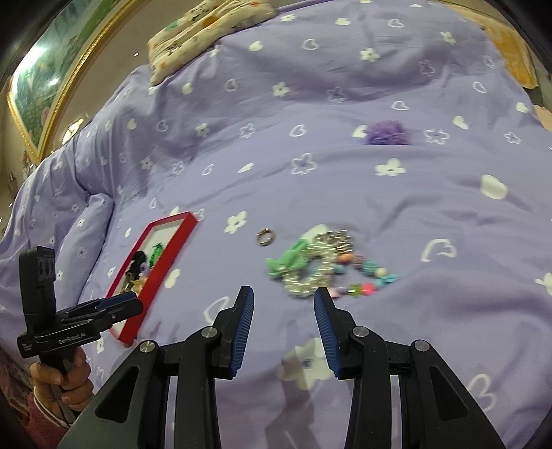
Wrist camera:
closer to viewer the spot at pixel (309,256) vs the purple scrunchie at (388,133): spot at pixel (309,256)
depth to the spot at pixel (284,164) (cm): 36.4
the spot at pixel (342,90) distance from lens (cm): 38.9
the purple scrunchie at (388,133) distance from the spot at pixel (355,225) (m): 0.171
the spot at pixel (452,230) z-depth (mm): 162
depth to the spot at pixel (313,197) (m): 0.287
